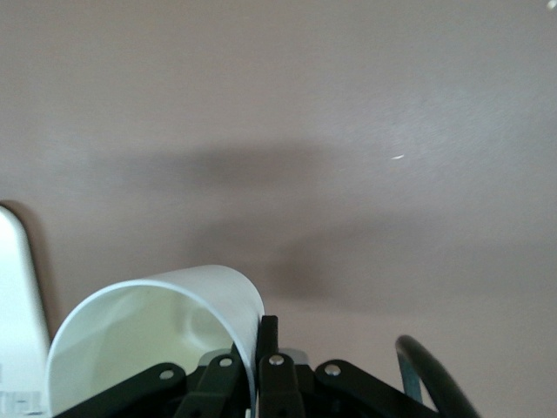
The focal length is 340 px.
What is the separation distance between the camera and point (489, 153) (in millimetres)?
223

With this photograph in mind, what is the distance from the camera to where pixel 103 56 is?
0.25m

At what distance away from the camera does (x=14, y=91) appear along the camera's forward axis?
0.873ft

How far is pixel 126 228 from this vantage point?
0.27 m

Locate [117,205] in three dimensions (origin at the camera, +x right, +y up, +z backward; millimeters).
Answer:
(-131, 4, -268)

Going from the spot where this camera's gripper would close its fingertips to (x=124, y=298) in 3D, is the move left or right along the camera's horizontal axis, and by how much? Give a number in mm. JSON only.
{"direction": "left", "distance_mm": 60}

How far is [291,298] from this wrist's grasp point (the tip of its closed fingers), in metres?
0.10

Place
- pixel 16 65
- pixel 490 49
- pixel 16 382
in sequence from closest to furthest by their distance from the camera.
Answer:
pixel 490 49 → pixel 16 65 → pixel 16 382

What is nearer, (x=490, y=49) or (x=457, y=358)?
(x=490, y=49)

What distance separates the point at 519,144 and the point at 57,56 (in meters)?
0.34

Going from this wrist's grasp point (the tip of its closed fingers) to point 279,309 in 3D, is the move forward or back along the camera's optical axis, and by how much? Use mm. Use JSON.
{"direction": "forward", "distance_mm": 98}

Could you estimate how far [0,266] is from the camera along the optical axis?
0.29 metres

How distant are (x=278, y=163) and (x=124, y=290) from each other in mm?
136

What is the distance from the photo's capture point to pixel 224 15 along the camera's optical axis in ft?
0.77

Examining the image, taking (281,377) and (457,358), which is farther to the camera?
(457,358)

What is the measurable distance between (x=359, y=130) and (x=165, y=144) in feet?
0.47

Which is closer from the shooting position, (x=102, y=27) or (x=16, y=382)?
(x=102, y=27)

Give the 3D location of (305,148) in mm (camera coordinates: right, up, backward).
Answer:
(17, 44, -240)

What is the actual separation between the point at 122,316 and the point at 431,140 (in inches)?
8.37

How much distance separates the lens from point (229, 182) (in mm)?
252

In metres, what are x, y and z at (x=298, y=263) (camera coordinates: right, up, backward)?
(0.014, -0.040, -0.254)

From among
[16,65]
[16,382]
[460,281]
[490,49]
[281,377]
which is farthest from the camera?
[16,382]

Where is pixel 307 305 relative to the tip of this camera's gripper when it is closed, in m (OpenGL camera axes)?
(0.031, -0.013, -0.094)

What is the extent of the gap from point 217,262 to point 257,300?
0.09m

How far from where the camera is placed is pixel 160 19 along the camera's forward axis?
240 millimetres

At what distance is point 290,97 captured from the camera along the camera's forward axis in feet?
0.77

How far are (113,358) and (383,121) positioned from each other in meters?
0.21
